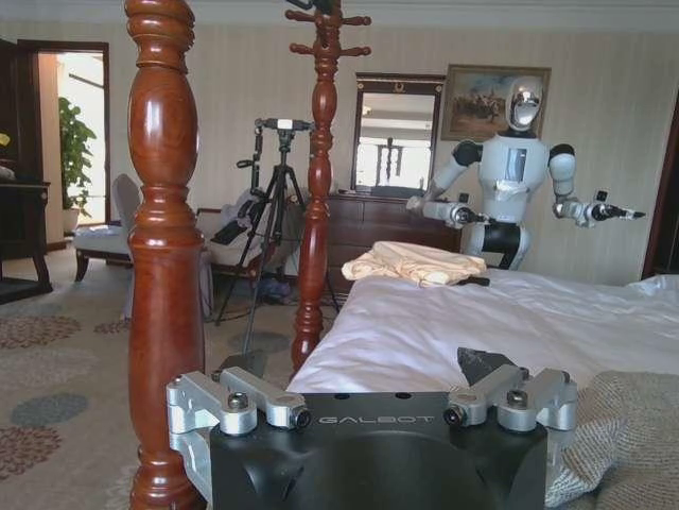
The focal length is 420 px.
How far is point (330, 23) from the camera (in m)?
1.266
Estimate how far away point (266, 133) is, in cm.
379.7
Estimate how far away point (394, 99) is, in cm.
353.3
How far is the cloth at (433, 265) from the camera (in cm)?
152.4
